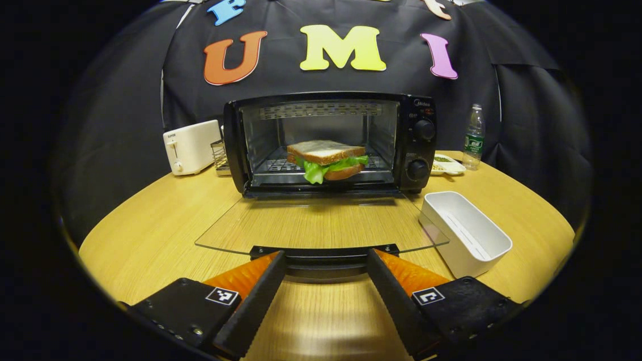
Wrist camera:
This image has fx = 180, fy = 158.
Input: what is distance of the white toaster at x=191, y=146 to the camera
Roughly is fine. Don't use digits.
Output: seventeen inches
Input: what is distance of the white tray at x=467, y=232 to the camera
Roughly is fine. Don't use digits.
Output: seven inches
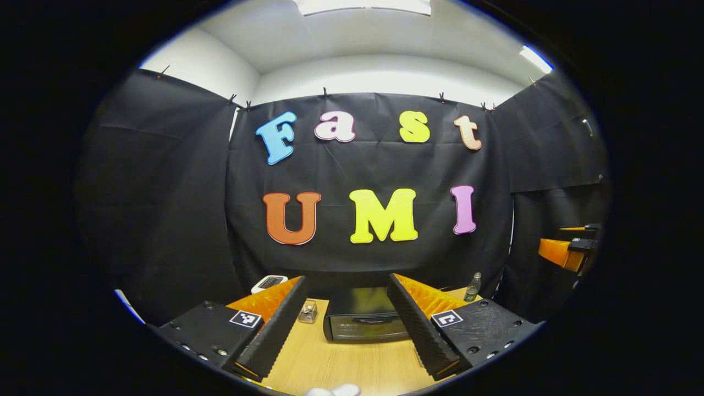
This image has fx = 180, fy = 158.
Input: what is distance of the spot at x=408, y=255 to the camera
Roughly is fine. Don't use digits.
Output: thirty-three inches
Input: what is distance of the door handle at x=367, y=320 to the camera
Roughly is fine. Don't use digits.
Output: sixteen inches
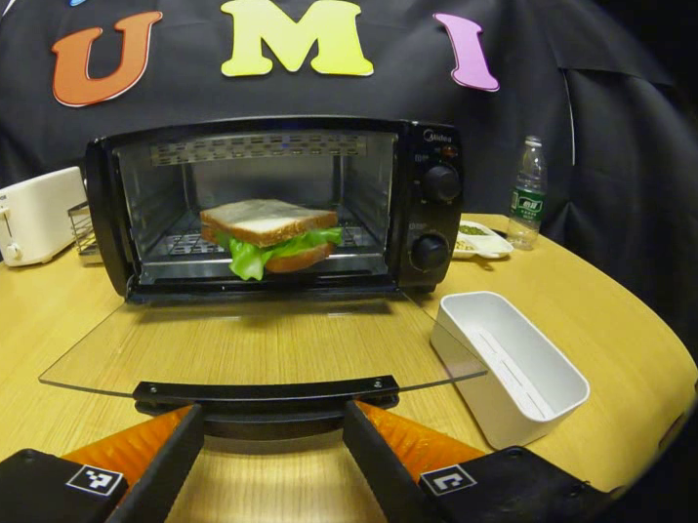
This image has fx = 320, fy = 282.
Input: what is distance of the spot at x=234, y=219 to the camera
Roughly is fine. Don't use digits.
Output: eleven inches
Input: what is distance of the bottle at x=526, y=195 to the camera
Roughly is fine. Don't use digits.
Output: eighteen inches
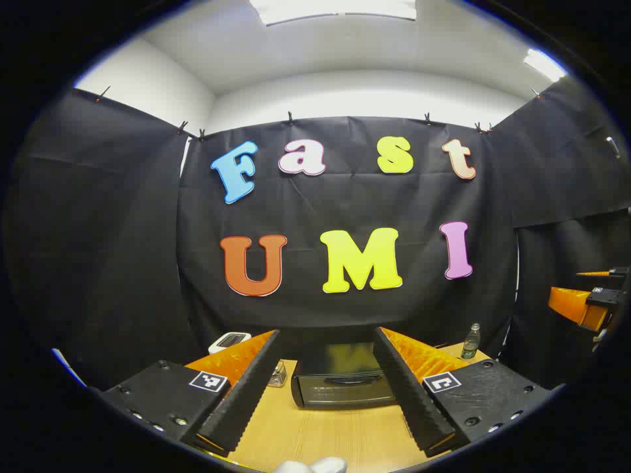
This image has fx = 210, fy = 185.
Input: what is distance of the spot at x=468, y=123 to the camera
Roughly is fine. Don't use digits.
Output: thirty-eight inches
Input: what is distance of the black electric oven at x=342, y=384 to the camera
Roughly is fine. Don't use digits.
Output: fifteen inches
